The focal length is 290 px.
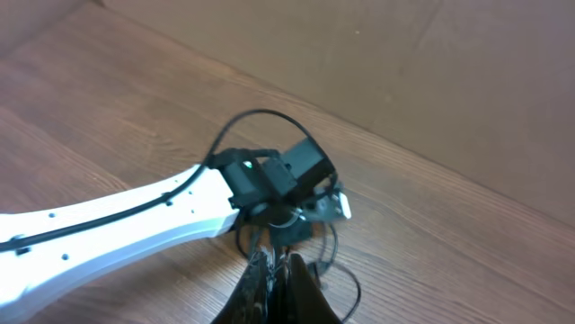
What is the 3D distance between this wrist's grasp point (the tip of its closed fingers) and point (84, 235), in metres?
0.191

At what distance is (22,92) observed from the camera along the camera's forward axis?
66.8 cm

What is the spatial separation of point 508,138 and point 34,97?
991 mm

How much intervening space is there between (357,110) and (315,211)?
0.299m

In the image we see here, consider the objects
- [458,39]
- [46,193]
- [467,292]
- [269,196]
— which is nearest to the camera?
[269,196]

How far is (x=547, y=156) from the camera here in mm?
501

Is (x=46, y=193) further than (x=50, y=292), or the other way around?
(x=46, y=193)

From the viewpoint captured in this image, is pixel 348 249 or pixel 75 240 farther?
pixel 348 249

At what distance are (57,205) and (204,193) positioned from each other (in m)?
0.446

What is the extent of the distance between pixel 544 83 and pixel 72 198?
818 millimetres

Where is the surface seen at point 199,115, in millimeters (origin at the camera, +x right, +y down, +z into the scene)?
(-197, -102, 667)

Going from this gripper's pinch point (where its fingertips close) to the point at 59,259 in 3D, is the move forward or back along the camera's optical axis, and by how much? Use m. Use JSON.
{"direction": "forward", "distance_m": 0.104}

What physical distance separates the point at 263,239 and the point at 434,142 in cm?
40.1

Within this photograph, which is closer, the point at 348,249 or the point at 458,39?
the point at 458,39

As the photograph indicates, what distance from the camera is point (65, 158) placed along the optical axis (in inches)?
23.40

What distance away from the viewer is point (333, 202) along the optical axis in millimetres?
449

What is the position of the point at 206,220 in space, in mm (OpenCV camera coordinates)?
(-73, 56, 270)

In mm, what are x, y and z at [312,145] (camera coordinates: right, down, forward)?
(34, -18, 359)

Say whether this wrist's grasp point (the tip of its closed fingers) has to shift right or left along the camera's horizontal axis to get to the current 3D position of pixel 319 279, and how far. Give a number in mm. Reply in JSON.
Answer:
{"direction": "right", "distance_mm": 61}

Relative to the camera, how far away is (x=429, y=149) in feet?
2.058

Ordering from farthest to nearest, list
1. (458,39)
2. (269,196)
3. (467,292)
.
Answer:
(467,292) > (458,39) > (269,196)

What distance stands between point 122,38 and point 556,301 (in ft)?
3.676

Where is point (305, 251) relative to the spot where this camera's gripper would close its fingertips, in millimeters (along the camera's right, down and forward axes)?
(37, 132, 440)

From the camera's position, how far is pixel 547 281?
21.11 inches

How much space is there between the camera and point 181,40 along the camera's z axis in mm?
771

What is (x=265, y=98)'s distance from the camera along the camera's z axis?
0.705 m

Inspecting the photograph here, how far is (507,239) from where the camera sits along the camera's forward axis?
0.570 meters
